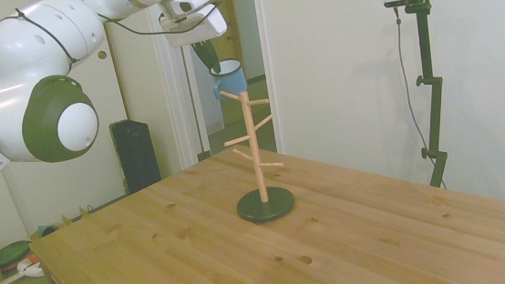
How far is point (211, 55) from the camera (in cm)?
94.2
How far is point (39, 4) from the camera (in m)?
0.554
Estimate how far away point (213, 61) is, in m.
0.949
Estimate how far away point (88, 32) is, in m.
0.586
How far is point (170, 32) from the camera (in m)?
0.948
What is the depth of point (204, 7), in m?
0.845
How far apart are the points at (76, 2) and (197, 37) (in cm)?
34.0
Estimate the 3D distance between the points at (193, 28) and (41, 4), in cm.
36.9
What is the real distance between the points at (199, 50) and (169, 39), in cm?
9.4
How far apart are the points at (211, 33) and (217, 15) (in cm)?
4.5
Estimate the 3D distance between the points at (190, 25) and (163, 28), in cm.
9.9
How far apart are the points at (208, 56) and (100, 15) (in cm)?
26.5
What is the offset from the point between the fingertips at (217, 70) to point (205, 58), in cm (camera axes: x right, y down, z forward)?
-2.6, -2.9, -2.5
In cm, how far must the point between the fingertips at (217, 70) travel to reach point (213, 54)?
4.9
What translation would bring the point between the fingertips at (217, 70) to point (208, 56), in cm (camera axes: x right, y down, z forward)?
-1.7, -3.2, -3.5
